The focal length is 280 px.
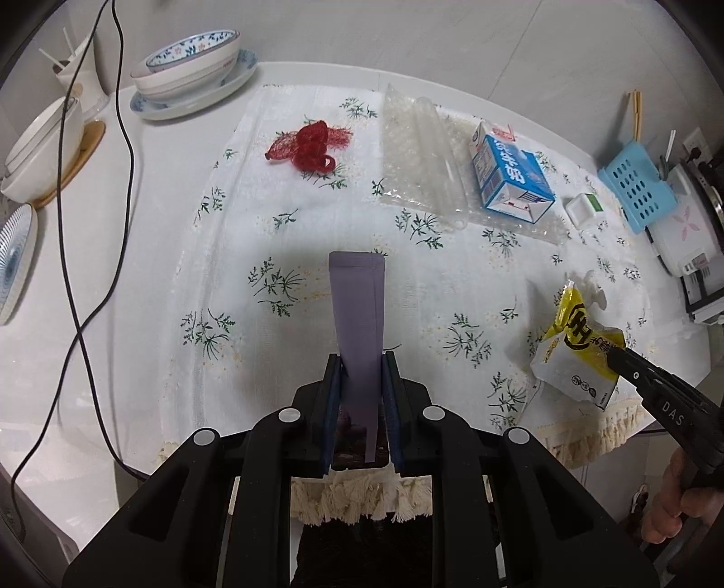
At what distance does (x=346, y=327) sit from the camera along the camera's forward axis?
124mm

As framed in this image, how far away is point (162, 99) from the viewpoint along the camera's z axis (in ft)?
0.679

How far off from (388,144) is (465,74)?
9.96 inches

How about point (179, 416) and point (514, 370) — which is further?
point (514, 370)

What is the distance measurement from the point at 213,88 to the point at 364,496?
44.5 cm

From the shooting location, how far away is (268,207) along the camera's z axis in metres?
0.216

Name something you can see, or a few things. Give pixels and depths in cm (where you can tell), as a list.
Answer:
- red mesh net [312, 145]
- flowered tablecloth [254, 235]: 20.6 cm
- long purple wrapper [358, 317]: 12.5 cm
- black cable [132, 167]

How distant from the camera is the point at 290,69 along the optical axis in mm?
310

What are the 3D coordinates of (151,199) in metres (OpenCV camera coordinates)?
(-0.207, -0.098, 0.208)

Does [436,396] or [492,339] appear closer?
[436,396]

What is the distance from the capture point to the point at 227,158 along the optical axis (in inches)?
8.59

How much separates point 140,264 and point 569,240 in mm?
461

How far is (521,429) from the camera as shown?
0.066 m

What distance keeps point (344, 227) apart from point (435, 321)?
4.07 inches

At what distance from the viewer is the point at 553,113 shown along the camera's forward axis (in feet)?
1.114

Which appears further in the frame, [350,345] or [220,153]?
[220,153]

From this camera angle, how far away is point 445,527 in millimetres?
40

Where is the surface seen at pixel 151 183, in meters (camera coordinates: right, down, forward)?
(-0.218, -0.120, 0.214)
